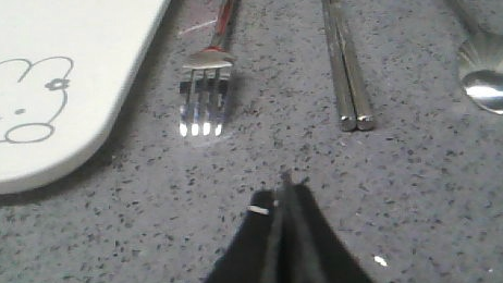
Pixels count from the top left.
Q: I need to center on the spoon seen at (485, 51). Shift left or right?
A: right
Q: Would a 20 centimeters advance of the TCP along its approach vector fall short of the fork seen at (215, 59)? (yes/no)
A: no
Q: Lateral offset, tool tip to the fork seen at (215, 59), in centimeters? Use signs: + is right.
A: -3.2
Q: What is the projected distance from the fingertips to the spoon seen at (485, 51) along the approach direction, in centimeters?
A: 15.2
